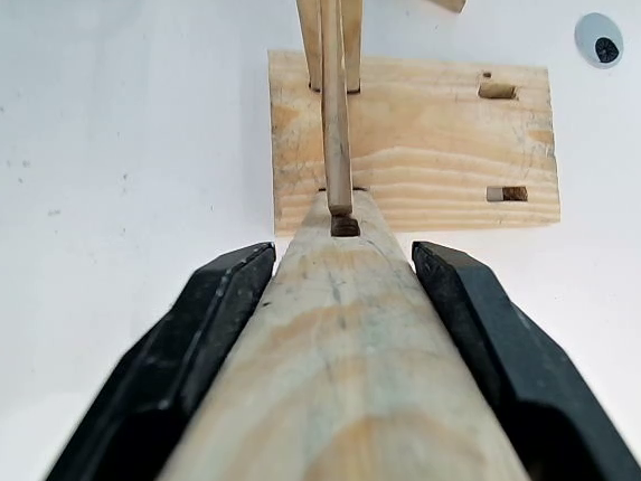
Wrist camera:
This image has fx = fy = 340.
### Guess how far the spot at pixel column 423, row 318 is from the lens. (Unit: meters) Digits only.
0.067

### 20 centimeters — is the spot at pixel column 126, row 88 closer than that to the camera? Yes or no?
No.

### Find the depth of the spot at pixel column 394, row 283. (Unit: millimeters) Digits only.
77

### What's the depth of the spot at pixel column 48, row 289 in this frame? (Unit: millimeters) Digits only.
247

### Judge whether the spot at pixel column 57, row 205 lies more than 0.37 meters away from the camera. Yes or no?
No.

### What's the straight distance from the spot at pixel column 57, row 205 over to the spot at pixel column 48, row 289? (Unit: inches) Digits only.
2.3

